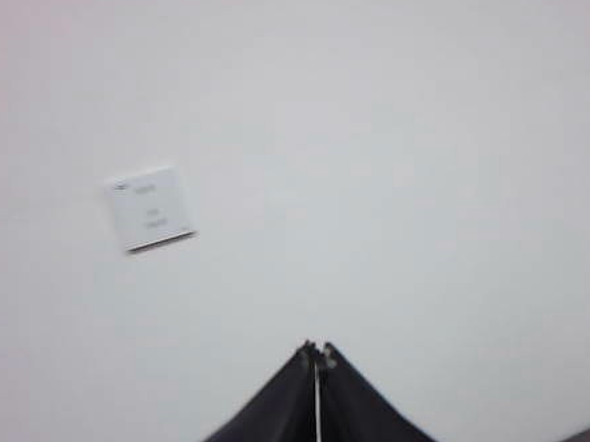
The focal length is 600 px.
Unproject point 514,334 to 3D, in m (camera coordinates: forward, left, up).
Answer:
(0.912, -0.336, -0.174)

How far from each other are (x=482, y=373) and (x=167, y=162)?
550mm

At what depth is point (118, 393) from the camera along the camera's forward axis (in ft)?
2.491

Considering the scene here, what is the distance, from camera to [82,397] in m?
0.749

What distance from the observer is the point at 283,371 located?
0.373ft

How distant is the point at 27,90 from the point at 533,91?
0.697m

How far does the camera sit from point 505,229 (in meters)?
0.902

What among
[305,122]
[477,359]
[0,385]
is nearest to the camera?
[0,385]

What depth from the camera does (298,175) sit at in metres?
0.815

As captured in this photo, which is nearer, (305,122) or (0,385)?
(0,385)

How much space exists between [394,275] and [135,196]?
366 millimetres

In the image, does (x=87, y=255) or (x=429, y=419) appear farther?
(x=429, y=419)

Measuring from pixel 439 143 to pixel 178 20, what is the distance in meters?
0.392

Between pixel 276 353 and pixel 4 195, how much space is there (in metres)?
0.383

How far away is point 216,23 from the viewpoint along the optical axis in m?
0.791

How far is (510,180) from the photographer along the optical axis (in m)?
0.903

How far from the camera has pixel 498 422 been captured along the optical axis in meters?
0.908

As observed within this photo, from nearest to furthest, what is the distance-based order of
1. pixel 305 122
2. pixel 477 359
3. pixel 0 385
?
pixel 0 385
pixel 305 122
pixel 477 359

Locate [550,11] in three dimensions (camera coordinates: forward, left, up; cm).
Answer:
(91.3, -38.4, 31.5)

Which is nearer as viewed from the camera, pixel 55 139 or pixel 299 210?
pixel 55 139

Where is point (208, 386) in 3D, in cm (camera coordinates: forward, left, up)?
(78.0, 11.1, -21.4)

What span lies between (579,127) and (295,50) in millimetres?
463

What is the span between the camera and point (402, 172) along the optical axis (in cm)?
85.4
